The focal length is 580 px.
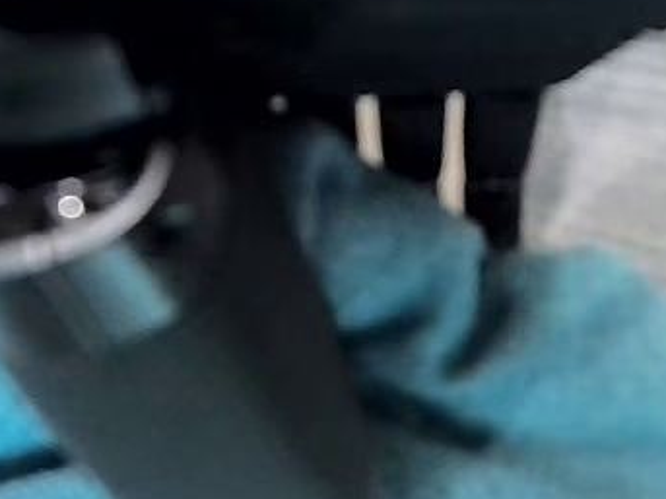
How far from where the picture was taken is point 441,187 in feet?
0.40

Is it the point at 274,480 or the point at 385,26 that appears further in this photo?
the point at 274,480

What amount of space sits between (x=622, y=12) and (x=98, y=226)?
57mm

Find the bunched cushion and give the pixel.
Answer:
(633, 498)

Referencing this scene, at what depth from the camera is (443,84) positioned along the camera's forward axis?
7.4 centimetres

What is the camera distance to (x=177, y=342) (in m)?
0.07

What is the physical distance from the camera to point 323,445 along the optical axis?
85mm

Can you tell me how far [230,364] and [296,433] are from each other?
16mm

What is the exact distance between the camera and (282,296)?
78 millimetres

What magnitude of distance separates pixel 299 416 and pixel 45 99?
49 mm

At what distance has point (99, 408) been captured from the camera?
0.07 meters

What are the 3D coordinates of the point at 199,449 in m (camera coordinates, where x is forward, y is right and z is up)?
(0.077, -0.016, -0.025)

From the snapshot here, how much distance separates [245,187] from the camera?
0.07 metres

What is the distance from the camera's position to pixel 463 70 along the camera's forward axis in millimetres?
69

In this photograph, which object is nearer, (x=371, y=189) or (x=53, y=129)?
(x=53, y=129)

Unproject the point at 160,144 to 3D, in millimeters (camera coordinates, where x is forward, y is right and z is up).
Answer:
(65, -18, 11)
